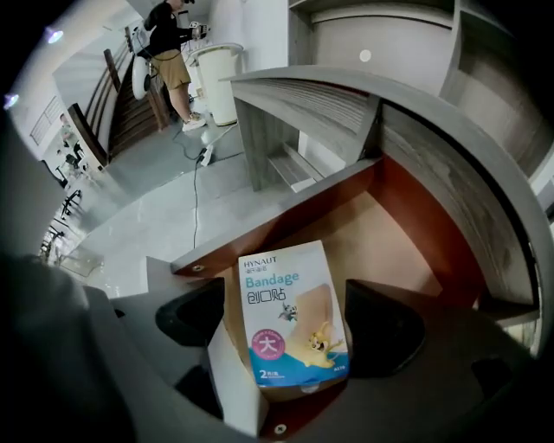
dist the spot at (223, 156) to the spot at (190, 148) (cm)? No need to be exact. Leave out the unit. 43
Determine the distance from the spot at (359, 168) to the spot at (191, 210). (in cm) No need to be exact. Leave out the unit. 106
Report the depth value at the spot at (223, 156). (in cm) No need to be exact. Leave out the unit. 75
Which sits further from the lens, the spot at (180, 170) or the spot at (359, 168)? spot at (180, 170)
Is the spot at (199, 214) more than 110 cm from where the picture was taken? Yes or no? No
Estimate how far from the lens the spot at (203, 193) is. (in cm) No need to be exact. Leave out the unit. 85
